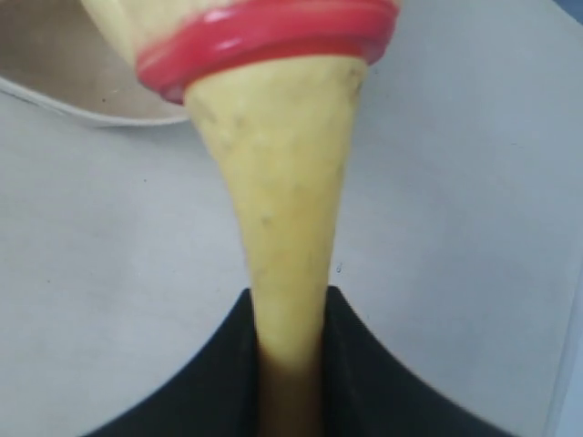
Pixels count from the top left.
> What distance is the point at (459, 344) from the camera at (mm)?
Close to 420 mm.
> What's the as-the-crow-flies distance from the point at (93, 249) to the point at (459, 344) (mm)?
Straight line: 330 mm.
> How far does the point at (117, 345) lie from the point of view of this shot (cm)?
Estimated at 28.1 cm.
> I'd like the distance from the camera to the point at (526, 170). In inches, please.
The depth is 17.8 in.
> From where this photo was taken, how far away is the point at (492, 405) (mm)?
Depth: 445 mm.
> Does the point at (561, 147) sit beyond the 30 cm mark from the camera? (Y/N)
Y
